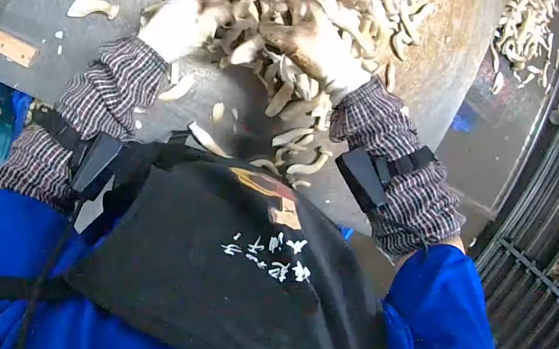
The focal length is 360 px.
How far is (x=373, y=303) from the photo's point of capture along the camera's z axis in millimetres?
301

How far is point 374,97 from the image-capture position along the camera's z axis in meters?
0.386

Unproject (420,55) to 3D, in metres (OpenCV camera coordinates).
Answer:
(0.283, -0.218, 0.640)

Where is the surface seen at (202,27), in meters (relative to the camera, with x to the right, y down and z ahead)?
(-0.081, -0.163, 0.371)

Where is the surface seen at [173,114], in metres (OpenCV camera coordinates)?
(-0.166, -0.094, 0.547)

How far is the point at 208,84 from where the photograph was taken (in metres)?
0.544

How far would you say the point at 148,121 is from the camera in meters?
0.542

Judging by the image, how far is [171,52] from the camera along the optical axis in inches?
14.51

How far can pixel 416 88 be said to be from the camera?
2.213ft

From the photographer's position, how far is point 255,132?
605 mm

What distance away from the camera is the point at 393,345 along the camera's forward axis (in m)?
0.246

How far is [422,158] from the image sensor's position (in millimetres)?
390

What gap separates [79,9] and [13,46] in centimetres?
11.7
